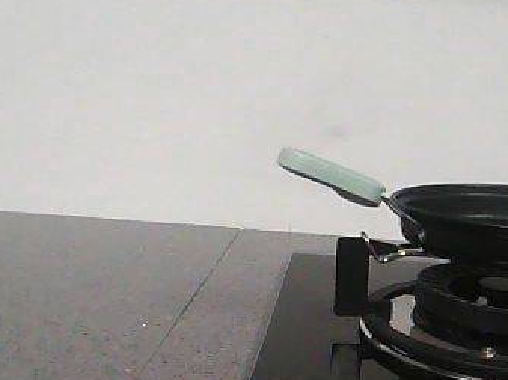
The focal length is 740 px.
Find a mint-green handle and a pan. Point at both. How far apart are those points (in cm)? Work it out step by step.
Mint-green handle: pixel (350, 183), depth ≈ 37.2 cm
Pan: pixel (487, 226), depth ≈ 38.4 cm
Gap in the image plane ≈ 7.5 cm
Depth gap = 38.4 - 37.2 = 1.2 cm
Straight-line distance = √(gap in the image plane² + depth gap²) = √(7.5² + 1.2²) = 7.6 cm
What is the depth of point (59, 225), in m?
0.720
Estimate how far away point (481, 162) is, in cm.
73.0
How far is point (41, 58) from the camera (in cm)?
71.2
